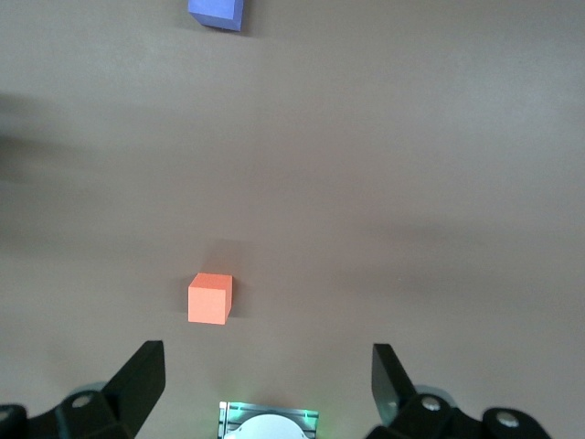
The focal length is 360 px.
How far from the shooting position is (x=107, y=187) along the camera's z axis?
58.3 cm

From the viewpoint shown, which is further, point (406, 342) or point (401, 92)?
point (406, 342)

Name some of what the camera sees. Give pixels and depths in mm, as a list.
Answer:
- orange block (210, 299): 573 mm

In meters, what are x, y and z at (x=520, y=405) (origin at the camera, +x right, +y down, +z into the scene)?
(0.448, 0.367, 0.696)

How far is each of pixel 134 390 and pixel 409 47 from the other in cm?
56.4

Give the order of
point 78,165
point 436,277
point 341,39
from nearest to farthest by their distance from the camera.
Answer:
point 341,39
point 78,165
point 436,277

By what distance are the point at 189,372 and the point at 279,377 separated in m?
0.173

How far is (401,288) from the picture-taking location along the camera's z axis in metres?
0.630

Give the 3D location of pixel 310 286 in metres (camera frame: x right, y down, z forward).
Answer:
(0.028, 0.117, 0.629)

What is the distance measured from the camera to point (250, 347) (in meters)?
0.663

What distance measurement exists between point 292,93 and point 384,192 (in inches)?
8.49

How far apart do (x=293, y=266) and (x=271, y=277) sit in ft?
0.145

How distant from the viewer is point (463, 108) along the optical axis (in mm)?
549

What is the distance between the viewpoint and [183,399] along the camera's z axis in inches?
27.38

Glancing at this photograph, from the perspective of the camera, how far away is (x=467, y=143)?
563mm

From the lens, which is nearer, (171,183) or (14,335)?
(171,183)

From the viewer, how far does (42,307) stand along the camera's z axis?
2.106 feet

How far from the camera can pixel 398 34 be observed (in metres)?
0.521
